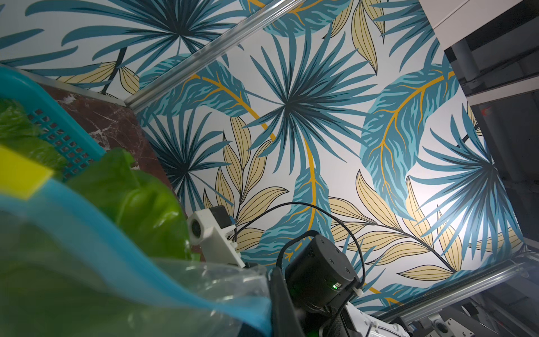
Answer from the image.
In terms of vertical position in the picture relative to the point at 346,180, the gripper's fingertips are further down.
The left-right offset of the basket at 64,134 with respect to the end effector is 31.4 centimetres to the left.
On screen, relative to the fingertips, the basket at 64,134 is higher.
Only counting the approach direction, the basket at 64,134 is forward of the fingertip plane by 21.8 centimetres.
